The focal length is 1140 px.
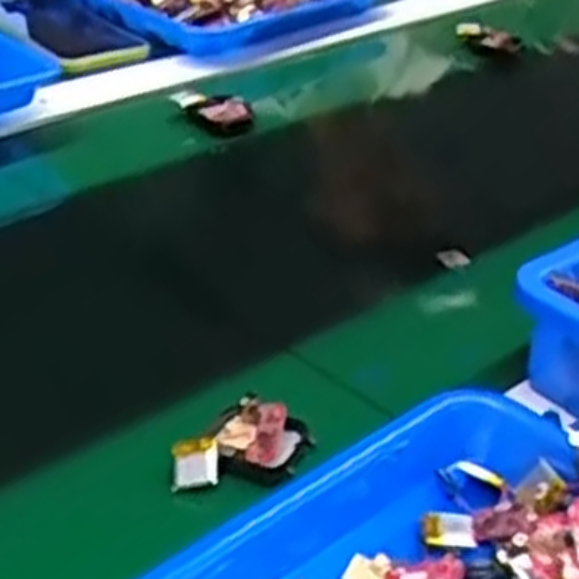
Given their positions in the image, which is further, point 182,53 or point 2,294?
point 2,294

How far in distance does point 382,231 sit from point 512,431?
1.039 m

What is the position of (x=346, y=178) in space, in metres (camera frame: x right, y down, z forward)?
(0.074, -0.145, 1.497)

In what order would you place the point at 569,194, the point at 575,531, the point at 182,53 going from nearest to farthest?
the point at 575,531
the point at 182,53
the point at 569,194

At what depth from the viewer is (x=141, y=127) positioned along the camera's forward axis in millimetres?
793

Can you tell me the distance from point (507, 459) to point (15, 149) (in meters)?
0.430

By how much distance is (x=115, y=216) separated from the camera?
2.894 m

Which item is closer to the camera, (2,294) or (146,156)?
(146,156)

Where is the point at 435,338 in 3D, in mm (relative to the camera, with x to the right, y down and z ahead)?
(160, 54, 1247)

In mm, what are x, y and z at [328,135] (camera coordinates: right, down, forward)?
(50, -195, 1451)

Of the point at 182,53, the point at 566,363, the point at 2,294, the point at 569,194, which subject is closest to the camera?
the point at 566,363

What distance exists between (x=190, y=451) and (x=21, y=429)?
2.291m

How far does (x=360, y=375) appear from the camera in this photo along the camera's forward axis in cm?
127.8

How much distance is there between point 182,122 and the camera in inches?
31.17

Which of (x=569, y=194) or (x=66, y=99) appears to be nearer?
(x=66, y=99)

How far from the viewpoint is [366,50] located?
1.002m

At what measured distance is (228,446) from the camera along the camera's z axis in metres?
0.507

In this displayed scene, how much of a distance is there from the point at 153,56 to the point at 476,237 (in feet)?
2.326

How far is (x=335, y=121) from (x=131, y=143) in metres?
0.693

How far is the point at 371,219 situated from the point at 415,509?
41.93 inches

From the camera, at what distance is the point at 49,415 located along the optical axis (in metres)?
2.790

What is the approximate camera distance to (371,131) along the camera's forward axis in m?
1.491

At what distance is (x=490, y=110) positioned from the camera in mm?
1510
